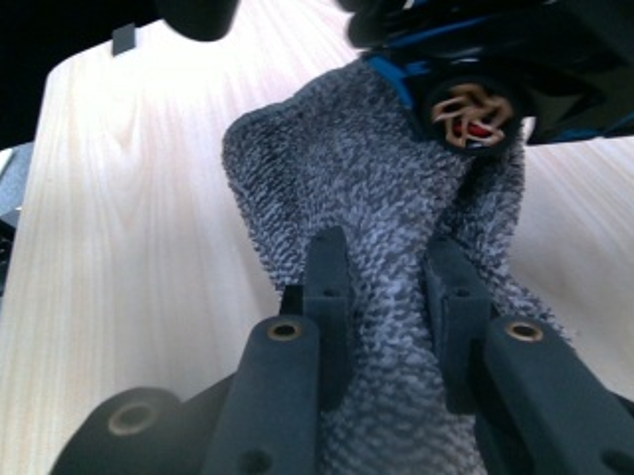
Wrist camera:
Q1. Could you tell me how far apart pixel (x=502, y=262) and pixel (x=401, y=278) really are? Round it.
A1. Around 1 inch, point to point.

Q2. Which is nearer to the camera, would you say: pixel (x=502, y=262) or pixel (x=70, y=212)?
A2. It's pixel (x=502, y=262).

Q3. How far is pixel (x=393, y=44) from where the picture was taken? Round it.
A3. Looks like 3 inches.

Q4. Is pixel (x=314, y=155) more in the foreground than pixel (x=613, y=127)?
A4. Nope

Q5. Give the depth of pixel (x=183, y=202) relative to the camera. Round it.
A5. Approximately 9 inches.

Q6. Could you estimate how far pixel (x=401, y=278) is from the camera? Round it.
A6. It's about 3 inches away.

